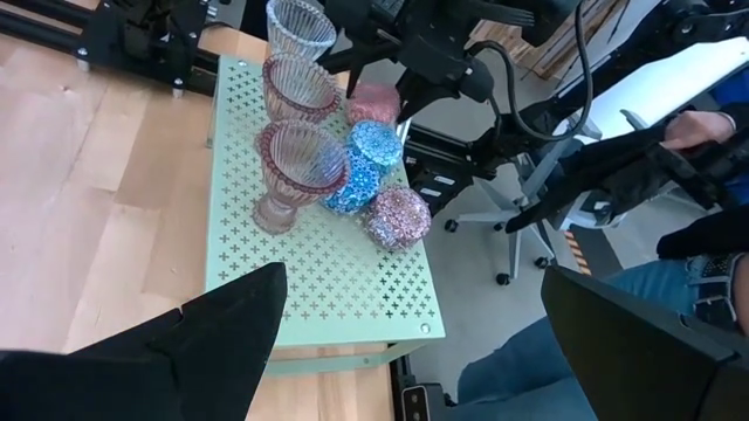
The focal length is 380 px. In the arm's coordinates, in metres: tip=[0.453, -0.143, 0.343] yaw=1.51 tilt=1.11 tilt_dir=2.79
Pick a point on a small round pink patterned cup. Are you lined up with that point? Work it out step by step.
Small round pink patterned cup: at (302, 153)
Spot straight below the gripper: below the picture
Offset right in the picture ≈ -0.012 m
Offset up in the picture ≈ 0.161 m
Picture right, in the arm's axes = (cos(yaw), sin(yaw)) = (cos(1.51), sin(1.51)) = (0.061, 0.998)
Picture up, in the arm's axes = (-sin(yaw), cos(yaw)) = (-0.998, 0.061)
Move = offset right × picture right + offset up × picture up = -0.012 × (0.061, 0.998) + 0.161 × (-0.998, 0.061) = (-0.161, -0.002) m
Target = tip + move = (0.453, -0.143) + (-0.161, -0.002) = (0.292, -0.145) m
Distance to move = √((-0.161)² + (-0.002)²) = 0.161 m
Lined up (within 0.02 m)? 0.161 ≥ 0.02, so no
